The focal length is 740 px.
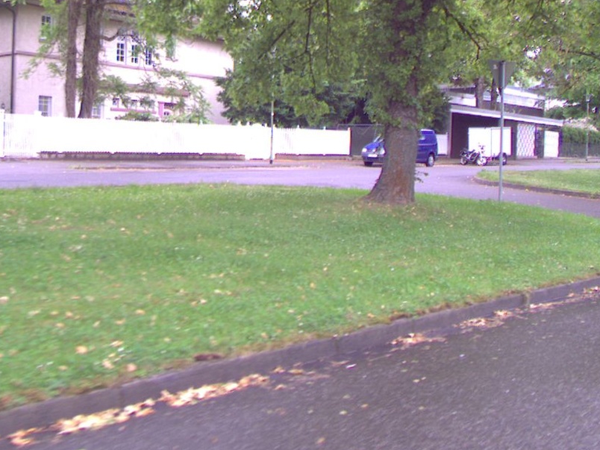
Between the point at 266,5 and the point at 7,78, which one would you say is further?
the point at 7,78

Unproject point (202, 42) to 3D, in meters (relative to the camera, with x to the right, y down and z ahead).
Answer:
(-5.50, -9.87, 40.86)

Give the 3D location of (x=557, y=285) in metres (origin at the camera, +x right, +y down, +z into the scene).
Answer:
(2.78, 0.61, 8.70)

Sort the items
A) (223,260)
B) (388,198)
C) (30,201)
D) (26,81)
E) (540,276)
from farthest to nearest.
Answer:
1. (26,81)
2. (388,198)
3. (30,201)
4. (540,276)
5. (223,260)

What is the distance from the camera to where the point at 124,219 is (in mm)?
9706

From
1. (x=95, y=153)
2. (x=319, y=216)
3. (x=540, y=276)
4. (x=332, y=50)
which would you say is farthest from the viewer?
(x=95, y=153)

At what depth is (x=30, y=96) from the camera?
107ft

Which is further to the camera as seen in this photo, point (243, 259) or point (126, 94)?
point (126, 94)

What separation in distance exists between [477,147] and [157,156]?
21.2 metres

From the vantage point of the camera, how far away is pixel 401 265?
858 cm

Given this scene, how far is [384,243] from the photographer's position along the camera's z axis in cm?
967

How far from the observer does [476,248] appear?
31.9 feet

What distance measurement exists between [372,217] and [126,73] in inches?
1121

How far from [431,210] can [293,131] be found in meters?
24.6

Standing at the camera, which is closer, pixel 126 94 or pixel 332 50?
pixel 332 50

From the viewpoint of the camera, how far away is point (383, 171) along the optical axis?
1332 cm

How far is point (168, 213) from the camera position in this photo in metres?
10.5

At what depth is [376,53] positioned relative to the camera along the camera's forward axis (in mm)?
12768

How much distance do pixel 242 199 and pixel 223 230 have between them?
124 inches

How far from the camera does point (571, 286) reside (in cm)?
887

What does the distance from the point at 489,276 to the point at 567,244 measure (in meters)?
2.81

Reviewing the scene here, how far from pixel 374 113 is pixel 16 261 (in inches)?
308

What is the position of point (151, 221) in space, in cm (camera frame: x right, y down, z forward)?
(-197, -4, 966)
